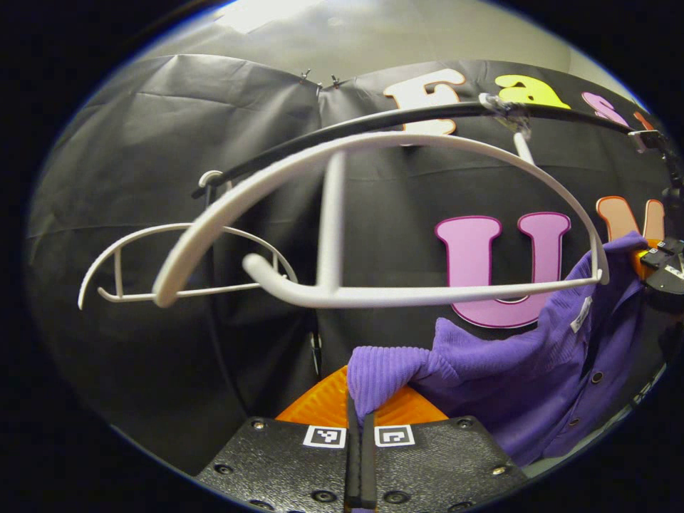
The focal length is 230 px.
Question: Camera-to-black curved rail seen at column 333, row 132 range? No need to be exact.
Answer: ~19 centimeters

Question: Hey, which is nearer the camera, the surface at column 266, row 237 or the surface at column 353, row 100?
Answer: the surface at column 266, row 237

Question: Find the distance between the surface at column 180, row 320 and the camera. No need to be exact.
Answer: ~33 centimeters

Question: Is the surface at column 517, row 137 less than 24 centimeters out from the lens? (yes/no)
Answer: yes

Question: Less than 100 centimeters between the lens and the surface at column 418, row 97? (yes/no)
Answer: yes

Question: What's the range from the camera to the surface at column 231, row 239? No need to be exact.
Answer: ~43 centimeters

